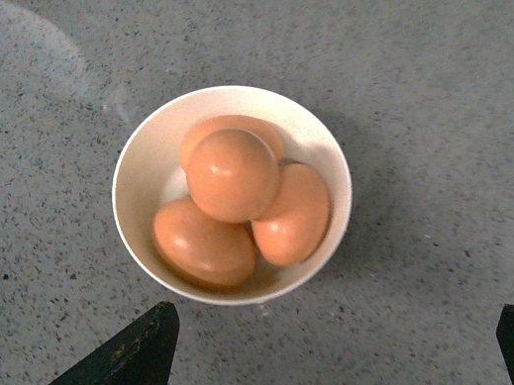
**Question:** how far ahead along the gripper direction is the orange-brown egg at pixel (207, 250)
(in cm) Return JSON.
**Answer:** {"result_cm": 8.2}

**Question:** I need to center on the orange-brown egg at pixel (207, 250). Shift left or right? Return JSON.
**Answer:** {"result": "left"}

